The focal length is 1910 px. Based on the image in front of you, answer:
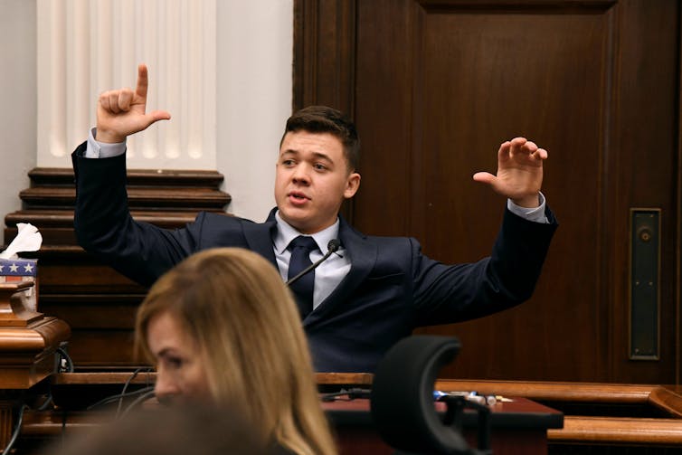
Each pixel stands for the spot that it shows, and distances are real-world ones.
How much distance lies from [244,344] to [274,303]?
4.1 inches

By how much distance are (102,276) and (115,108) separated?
175 cm

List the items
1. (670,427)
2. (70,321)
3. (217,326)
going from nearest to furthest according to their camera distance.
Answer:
(217,326) → (670,427) → (70,321)

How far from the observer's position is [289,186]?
5.17m

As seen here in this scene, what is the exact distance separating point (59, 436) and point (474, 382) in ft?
4.21

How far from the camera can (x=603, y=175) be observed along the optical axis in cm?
678

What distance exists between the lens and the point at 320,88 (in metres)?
6.59

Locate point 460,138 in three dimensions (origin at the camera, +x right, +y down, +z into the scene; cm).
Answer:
(43, -32, 683)

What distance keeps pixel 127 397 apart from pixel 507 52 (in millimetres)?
3035

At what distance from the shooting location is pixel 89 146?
15.7 ft

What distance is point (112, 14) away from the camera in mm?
6436

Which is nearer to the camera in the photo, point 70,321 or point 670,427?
point 670,427

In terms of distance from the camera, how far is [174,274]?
2467 mm

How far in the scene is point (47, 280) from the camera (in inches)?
247

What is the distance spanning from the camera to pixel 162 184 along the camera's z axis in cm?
655

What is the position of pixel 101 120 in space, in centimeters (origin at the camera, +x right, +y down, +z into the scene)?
(-59, -26, 471)

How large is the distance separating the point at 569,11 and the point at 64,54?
1789mm

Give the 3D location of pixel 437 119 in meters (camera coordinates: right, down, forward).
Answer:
(0.34, -0.38, 6.84)

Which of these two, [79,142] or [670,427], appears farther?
[79,142]

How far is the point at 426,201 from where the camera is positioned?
6.85 metres

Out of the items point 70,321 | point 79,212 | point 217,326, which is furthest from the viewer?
point 70,321

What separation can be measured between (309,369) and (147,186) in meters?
4.17
